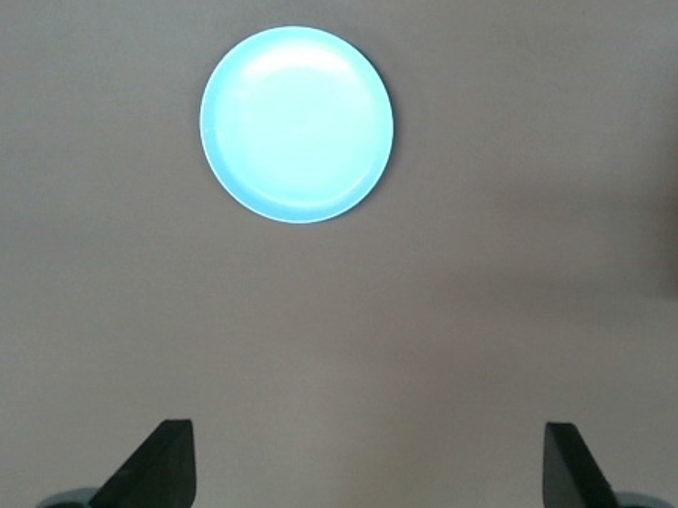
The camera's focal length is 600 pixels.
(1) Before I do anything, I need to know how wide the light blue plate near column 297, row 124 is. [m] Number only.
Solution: 0.185
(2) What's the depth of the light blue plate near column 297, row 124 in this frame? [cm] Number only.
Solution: 57.9
